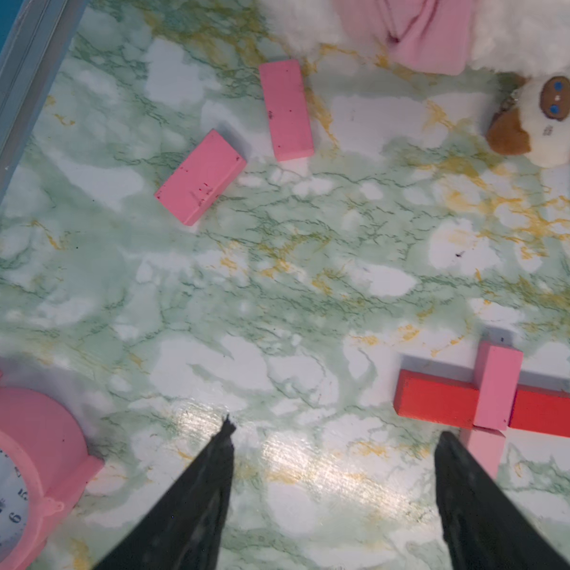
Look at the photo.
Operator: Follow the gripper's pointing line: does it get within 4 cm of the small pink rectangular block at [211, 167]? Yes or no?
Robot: No
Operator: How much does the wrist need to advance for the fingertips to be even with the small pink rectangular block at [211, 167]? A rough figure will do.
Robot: Something like 0.16 m.
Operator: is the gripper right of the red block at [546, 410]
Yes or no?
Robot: No
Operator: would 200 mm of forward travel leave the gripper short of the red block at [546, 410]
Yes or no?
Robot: No
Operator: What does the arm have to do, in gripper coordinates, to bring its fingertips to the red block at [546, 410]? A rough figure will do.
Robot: It's 0.18 m right, 0.13 m down and 0.12 m forward in the gripper's frame.
